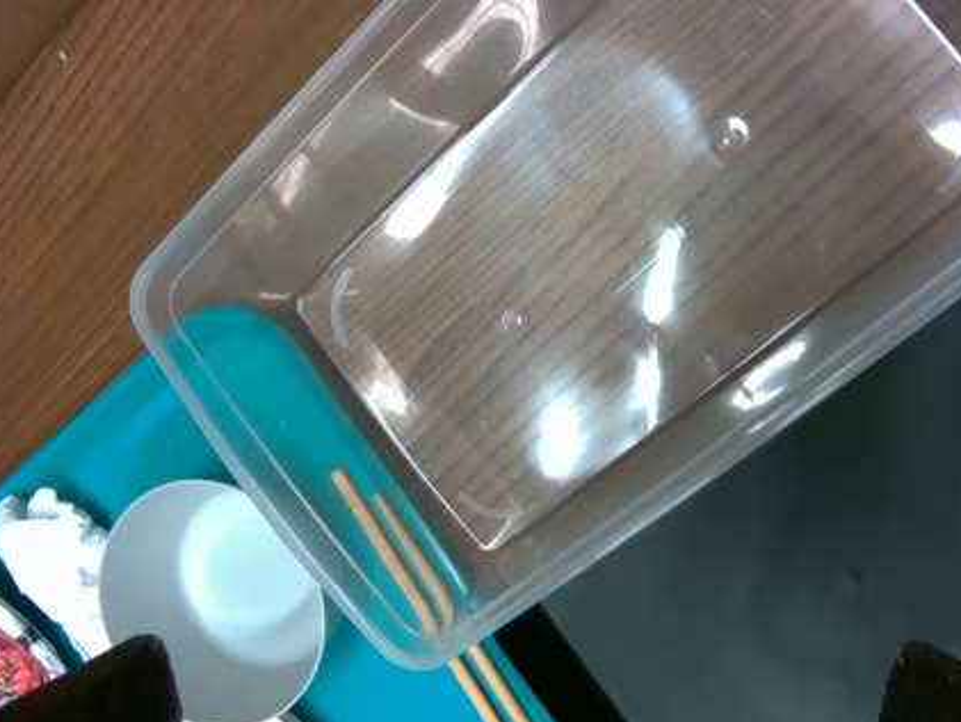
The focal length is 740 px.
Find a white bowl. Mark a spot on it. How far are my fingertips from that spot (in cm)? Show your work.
Where the fingertips would meet: pixel (523, 680), depth ≈ 9.5 cm
White bowl: pixel (208, 586), depth ≈ 37.9 cm
Ahead = object depth − fingertip depth = 37.9 − 9.5 = 28.4 cm
Right of the fingertips ≈ -16.2 cm
Down from the fingertips ≈ 5.7 cm
Distance = √(ahead² + right² + down²) = √(28.4² + (-16.2)² + 5.7²) = 33.2 cm
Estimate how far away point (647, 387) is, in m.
0.330
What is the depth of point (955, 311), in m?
0.297
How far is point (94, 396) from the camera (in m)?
0.403
